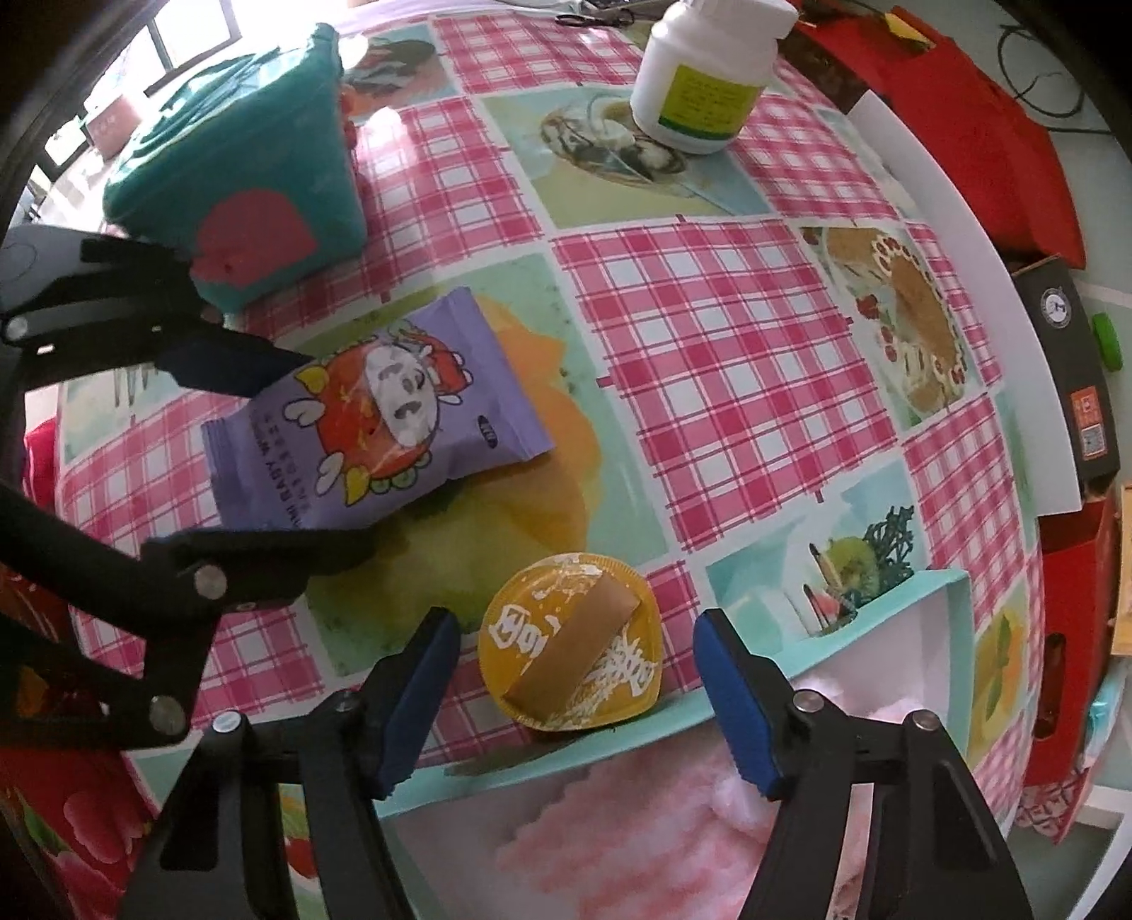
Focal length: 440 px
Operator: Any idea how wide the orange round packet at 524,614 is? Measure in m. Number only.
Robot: 0.049
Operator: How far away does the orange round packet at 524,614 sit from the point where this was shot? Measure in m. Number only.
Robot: 0.108
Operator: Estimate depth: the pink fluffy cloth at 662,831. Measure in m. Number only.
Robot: 0.101
